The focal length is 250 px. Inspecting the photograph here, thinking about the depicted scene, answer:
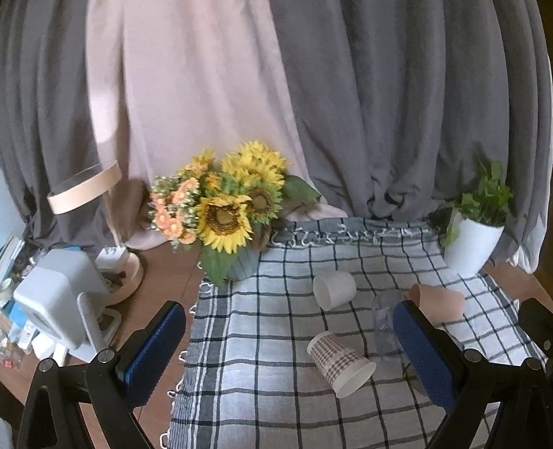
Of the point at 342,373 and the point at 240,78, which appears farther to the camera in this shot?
the point at 240,78

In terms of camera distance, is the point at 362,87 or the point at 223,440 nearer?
the point at 223,440

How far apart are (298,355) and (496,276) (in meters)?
0.55

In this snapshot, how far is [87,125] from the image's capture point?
51.3cm

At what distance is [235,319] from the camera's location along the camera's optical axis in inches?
17.53

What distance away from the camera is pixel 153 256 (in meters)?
0.64

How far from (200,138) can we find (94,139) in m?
0.35

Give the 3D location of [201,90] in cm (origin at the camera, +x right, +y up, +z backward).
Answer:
(-16.1, 28.2, -46.6)

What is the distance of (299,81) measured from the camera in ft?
1.61

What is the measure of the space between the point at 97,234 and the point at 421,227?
0.98 m

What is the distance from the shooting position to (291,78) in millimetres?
504

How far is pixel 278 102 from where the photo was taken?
0.53 metres

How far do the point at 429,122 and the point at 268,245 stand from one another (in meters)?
0.48

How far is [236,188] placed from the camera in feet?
1.29

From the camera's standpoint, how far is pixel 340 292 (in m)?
0.43

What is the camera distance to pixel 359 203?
0.62 metres

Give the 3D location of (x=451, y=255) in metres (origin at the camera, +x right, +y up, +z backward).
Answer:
(0.417, -0.073, -0.500)

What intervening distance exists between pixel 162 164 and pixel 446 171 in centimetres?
71.4

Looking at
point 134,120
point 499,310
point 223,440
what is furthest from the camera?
point 134,120

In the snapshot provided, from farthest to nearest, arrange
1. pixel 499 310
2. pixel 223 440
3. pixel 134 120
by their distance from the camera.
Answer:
pixel 134 120, pixel 499 310, pixel 223 440

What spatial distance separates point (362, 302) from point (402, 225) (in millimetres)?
279

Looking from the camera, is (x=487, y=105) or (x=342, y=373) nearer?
(x=342, y=373)

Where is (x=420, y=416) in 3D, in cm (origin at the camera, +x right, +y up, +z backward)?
(20.8, -28.4, -24.7)
